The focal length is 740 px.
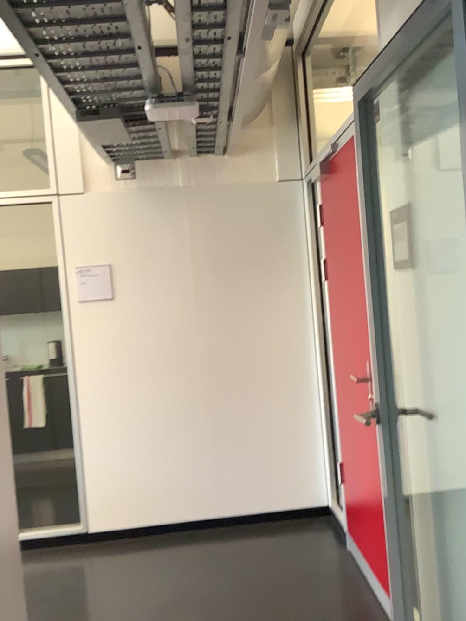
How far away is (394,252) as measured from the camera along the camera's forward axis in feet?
8.18

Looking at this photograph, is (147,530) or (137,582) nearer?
(137,582)

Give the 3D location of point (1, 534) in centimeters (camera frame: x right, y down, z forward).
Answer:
(-85, 82, 279)

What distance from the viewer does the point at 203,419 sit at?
464 centimetres

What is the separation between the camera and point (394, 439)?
233 cm

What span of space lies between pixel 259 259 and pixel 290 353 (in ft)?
2.03

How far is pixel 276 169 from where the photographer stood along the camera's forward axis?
4.63 metres

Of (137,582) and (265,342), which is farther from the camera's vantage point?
(265,342)

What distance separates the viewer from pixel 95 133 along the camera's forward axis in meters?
3.70

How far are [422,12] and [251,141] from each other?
121 inches

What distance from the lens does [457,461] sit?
80.2 inches

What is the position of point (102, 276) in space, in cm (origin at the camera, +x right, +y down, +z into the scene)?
(-80, -21, 460)

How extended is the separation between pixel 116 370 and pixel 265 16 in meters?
2.79

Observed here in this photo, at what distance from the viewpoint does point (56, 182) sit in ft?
15.0

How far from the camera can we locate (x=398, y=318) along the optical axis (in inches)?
97.8

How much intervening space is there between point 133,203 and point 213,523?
6.69 ft

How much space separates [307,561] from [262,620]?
0.73 meters

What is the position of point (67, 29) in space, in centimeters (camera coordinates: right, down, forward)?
(-50, -85, 230)

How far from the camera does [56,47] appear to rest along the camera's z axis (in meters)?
2.43

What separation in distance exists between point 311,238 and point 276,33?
91.2 inches
